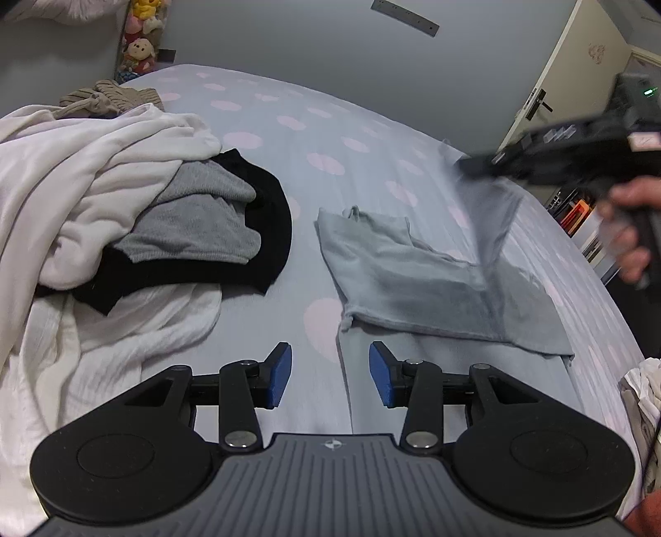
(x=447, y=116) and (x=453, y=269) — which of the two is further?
(x=447, y=116)

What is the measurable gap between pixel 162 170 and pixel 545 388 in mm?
501

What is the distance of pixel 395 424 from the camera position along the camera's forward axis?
22.9cm

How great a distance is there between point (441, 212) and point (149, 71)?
6.059ft

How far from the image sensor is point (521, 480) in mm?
41

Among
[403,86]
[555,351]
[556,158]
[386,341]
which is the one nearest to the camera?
[556,158]

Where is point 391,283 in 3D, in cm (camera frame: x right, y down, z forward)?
(6.4, 0.7, 33.4)

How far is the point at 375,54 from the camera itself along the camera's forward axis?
144.7cm

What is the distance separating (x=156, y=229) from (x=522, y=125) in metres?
2.21

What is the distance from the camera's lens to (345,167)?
53.3 cm

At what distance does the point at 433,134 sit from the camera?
1752 millimetres

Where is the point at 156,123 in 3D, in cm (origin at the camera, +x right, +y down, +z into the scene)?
(-17.7, -15.3, 24.3)

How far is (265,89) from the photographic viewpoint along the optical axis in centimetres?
77.7

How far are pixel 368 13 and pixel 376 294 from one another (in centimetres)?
181.1

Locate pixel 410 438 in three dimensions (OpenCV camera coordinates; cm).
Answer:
(1.7, 3.6, 6.0)

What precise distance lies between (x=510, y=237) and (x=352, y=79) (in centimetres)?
143.1

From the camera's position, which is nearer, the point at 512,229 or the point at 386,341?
the point at 386,341

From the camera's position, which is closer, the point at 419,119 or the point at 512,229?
the point at 512,229

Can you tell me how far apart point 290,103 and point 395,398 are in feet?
2.70

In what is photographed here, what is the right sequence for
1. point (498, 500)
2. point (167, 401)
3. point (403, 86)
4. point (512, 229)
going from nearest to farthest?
1. point (498, 500)
2. point (167, 401)
3. point (512, 229)
4. point (403, 86)

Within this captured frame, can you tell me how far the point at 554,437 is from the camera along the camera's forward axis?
0.05m

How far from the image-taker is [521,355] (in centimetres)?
35.3

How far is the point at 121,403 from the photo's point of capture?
63mm
